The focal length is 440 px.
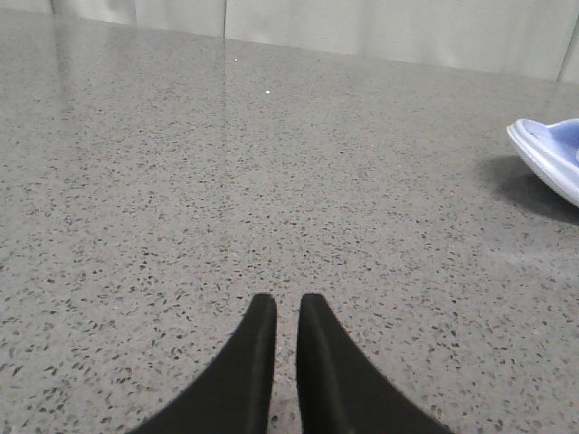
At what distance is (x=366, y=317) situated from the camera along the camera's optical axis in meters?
0.19

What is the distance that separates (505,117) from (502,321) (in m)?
0.29

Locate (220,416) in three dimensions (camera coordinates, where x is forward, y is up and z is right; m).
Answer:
(0.064, -0.031, -0.010)

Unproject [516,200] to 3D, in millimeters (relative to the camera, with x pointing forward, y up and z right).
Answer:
(295, -1, 148)

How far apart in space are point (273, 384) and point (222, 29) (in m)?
0.52

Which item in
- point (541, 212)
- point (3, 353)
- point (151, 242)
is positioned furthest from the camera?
point (541, 212)

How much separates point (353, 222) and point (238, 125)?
0.15m

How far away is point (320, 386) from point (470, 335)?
0.455 ft

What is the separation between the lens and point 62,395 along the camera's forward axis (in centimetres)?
15.1

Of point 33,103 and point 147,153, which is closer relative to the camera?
point 147,153

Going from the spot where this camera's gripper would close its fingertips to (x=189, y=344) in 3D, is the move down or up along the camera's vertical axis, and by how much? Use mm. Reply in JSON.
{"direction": "down", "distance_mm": 23}

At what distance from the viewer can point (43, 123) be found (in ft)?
1.05

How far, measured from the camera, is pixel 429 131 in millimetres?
383

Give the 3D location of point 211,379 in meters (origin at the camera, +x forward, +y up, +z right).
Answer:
(0.074, -0.030, -0.013)

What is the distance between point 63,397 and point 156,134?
209 mm

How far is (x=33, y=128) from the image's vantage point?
31.2 cm

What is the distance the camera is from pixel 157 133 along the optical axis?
0.33 m

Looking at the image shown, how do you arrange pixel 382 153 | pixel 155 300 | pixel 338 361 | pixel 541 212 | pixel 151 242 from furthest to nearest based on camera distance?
1. pixel 382 153
2. pixel 541 212
3. pixel 151 242
4. pixel 155 300
5. pixel 338 361

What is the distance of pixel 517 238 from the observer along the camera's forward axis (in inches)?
10.18

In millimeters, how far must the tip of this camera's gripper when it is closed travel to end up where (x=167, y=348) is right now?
75

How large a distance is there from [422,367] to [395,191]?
0.446ft

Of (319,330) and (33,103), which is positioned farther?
(33,103)

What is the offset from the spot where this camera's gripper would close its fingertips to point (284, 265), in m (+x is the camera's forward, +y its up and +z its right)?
(0.101, 0.001, -0.002)

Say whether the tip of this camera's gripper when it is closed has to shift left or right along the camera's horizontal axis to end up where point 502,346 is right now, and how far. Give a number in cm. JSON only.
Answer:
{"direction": "right", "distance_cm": 8.9}

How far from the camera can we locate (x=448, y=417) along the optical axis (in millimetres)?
159

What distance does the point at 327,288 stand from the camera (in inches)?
8.13

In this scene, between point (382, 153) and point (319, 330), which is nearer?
point (319, 330)
